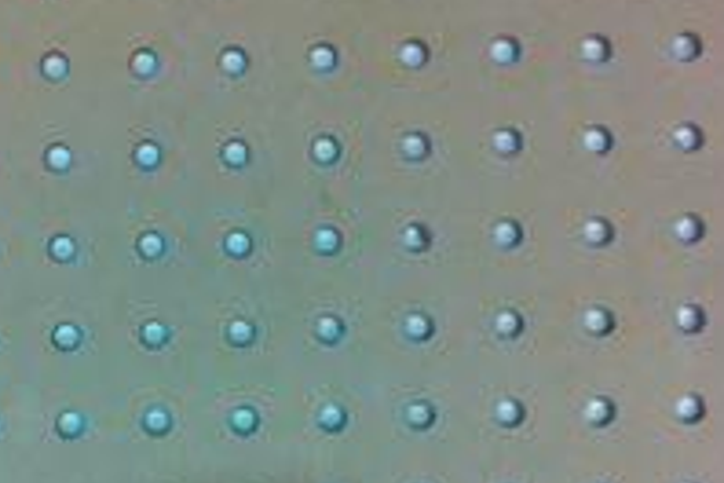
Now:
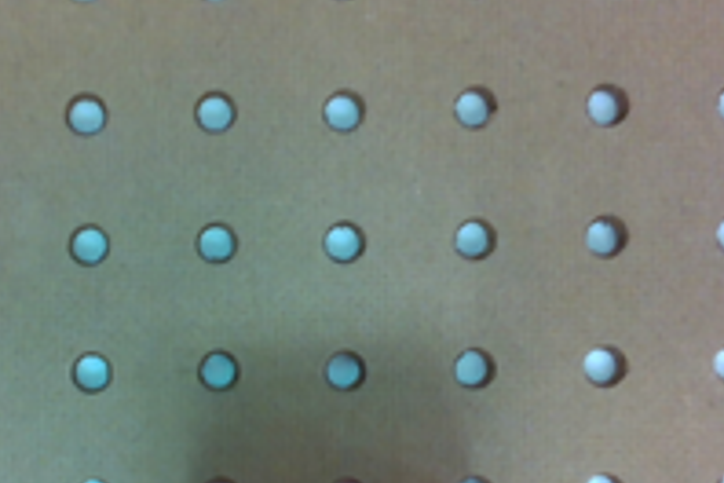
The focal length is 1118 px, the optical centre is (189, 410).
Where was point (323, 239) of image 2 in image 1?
[230, 418]
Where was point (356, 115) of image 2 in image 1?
[250, 334]
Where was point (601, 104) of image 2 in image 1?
[416, 324]
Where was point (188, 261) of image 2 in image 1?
[137, 435]
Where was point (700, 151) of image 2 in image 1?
[483, 357]
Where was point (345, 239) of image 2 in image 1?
[245, 417]
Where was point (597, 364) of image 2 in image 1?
out of view
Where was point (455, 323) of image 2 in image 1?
[320, 474]
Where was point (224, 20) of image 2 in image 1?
[159, 273]
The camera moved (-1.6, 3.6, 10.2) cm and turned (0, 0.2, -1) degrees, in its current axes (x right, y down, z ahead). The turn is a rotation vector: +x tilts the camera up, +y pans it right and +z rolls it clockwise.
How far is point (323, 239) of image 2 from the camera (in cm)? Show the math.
Match in image 1: (230, 418)
Lens distortion: small
Without the rotation = (230, 418) rotated by (0, -0.2, 1) degrees = (226, 419)
Shift in y = 419 − 239 = 180 px
Pixels from centre = 419 − 410 = 9 px
Depth = (focal length × move down − pixels from centre × move ahead) ÷ shift = (1118 × 3.6 − 9 × 10.2) ÷ 180 = (4024.8 − 91.8) ÷ 180 = 3933 ÷ 180 = 21.9 cm
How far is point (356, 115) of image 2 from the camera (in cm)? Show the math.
Match in image 1: (250, 334)
Lens distortion: small
Without the rotation = (250, 334) rotated by (0, -0.2, 1) degrees = (247, 335)
Shift in y = 335 − 115 = 220 px
Pixels from centre = 335 − 410 = -75 px
Depth = (focal length × move down − pixels from centre × move ahead) ÷ shift = (1118 × 3.6 − (-75) × 10.2) ÷ 220 = (4024.8 − (-765)) ÷ 220 = 4789.8 ÷ 220 = 21.8 cm
